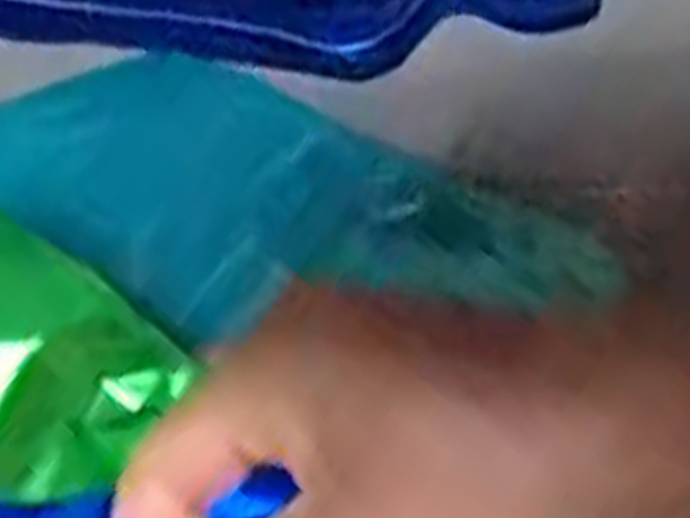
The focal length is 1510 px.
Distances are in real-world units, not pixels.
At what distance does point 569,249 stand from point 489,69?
0.258 ft

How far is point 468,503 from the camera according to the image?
292mm

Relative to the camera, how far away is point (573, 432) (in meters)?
0.29

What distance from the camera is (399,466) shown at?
0.948 ft

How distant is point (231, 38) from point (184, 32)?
0.02 m

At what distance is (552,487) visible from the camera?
29.3 centimetres

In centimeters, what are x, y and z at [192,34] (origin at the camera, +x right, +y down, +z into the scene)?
(-4.9, -7.2, 48.3)

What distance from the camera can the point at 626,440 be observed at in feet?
0.94

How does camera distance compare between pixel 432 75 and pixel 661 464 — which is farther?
pixel 432 75

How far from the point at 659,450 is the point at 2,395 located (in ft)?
0.42

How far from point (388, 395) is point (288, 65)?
20.1 centimetres

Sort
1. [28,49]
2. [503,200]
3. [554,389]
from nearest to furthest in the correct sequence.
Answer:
[554,389], [503,200], [28,49]

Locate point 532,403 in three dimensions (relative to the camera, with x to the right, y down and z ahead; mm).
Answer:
(35, 27, 286)

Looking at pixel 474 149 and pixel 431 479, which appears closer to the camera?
pixel 431 479

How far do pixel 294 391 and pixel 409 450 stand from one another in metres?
0.02

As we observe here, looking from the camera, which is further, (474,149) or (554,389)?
(474,149)

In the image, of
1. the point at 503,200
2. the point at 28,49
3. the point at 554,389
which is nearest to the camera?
the point at 554,389

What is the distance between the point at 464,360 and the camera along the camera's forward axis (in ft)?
0.94

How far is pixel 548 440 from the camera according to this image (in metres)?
0.29

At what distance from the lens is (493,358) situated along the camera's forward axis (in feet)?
0.94

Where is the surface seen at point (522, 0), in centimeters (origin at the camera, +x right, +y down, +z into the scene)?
(5.8, -8.4, 48.4)

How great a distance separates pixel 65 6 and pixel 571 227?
0.610ft

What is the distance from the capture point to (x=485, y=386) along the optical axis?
0.29 metres
